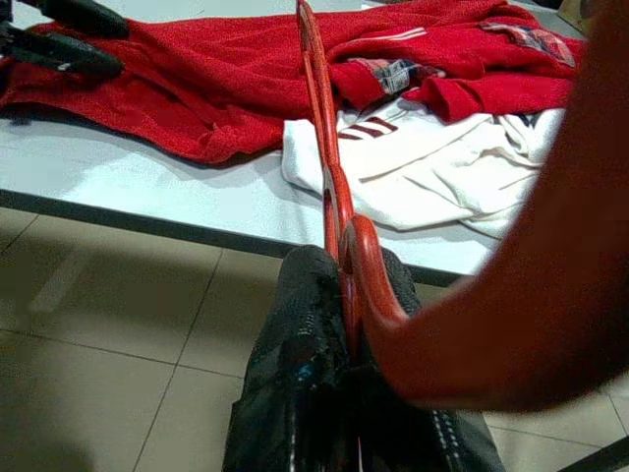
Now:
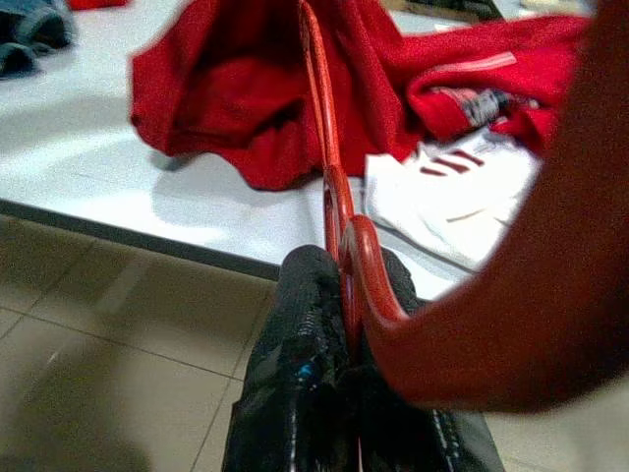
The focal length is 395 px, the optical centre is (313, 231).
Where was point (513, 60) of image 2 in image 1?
[423, 34]
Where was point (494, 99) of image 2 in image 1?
[405, 69]
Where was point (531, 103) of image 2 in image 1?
[439, 73]
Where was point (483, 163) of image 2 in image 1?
[396, 128]
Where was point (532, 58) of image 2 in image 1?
[441, 33]
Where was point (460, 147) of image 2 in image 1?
[375, 113]
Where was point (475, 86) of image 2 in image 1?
[388, 56]
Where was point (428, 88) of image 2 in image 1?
[344, 58]
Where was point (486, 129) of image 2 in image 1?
[399, 97]
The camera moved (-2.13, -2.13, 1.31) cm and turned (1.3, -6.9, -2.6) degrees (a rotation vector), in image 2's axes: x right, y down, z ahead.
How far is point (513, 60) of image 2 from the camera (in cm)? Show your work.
In image 1: (423, 34)
Lens distortion: small
With the camera's turn undone = (423, 34) rotated by (-1.3, 6.9, 2.6) degrees = (484, 43)
Disparity in x = 484 − 513 = -29 px
Pixels from centre = 484 − 313 = 171 px
Depth = (focal length × move right − pixels from centre × move ahead) / disparity = (395 × (-2.13) − 171 × 1.31) / (-29) = (-841.35 − 224.01) / (-29) = -1065.36 / (-29) = 36.7 cm
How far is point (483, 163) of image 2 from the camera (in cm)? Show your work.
In image 1: (396, 128)
Lens distortion: small
With the camera's turn undone = (396, 128) rotated by (-1.3, 6.9, 2.6) degrees = (451, 139)
Disparity in x = 451 − 483 = -32 px
Pixels from centre = 451 − 313 = 138 px
Depth = (focal length × move right − pixels from centre × move ahead) / disparity = (395 × (-2.13) − 138 × 1.31) / (-32) = (-841.35 − 180.78) / (-32) = -1022.13 / (-32) = 31.9 cm
